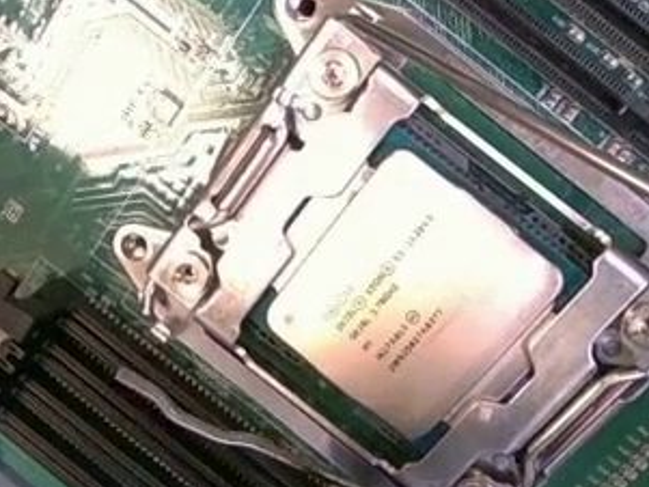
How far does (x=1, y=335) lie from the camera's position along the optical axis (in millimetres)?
160

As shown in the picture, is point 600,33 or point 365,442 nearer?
point 600,33

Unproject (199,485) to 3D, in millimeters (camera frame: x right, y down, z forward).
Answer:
(-26, 51, 174)

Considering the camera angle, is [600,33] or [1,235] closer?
[600,33]

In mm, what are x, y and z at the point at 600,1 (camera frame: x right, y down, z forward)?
(44, -39, 142)

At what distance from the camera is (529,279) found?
0.486ft

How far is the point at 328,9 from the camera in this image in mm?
151

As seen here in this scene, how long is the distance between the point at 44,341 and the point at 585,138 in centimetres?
10.9

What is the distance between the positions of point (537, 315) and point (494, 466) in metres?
0.03

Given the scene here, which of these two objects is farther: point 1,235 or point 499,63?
point 1,235

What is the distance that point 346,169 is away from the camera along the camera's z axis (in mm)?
150

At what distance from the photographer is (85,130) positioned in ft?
0.54

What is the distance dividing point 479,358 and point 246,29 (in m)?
0.07

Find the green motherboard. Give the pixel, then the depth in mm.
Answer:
(83, 16), 160 mm

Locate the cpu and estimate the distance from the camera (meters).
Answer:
(410, 298), 0.152 meters

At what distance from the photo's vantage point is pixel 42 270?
17.3cm

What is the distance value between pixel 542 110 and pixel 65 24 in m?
0.09

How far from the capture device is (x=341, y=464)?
0.17m

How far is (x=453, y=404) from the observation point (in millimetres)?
155
